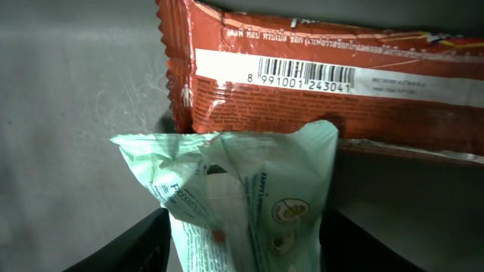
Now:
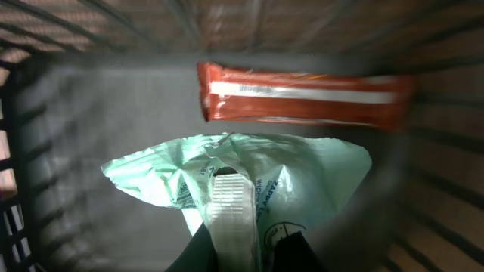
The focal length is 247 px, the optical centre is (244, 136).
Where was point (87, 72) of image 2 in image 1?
out of view
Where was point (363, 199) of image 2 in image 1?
out of view
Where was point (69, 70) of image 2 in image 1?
out of view
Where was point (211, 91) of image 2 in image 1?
[196, 71]
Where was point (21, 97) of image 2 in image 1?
out of view
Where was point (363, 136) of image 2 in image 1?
out of view
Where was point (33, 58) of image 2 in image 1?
out of view
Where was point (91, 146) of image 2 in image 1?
out of view
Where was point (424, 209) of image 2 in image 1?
out of view
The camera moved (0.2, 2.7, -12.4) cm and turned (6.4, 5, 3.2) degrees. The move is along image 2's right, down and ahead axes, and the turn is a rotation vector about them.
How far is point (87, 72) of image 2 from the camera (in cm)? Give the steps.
Match in image 1: out of view, so can't triangulate
Depth: about 22.6 cm
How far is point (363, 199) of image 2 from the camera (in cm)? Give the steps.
Match in image 1: out of view, so can't triangulate
Depth: about 25.3 cm
